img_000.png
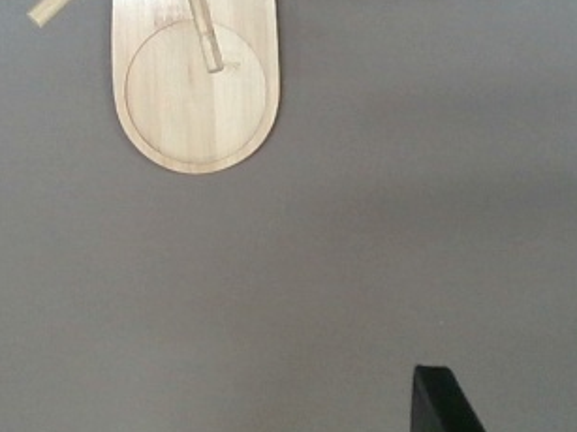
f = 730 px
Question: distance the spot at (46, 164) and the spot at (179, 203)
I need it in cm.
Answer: 12.0cm.

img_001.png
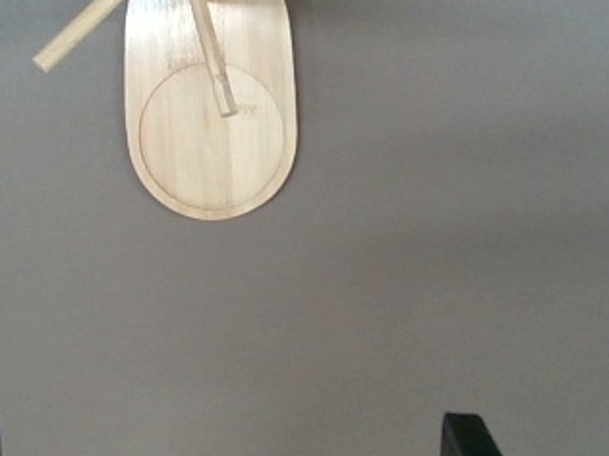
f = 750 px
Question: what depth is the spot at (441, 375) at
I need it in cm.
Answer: 67.3cm.

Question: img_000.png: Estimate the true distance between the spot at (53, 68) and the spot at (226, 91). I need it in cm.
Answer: 14.8cm.

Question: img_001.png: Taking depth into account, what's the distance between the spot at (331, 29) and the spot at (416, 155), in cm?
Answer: 12.6cm.

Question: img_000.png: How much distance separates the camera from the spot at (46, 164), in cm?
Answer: 61.7cm.

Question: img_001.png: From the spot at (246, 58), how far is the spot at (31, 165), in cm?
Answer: 20.0cm.

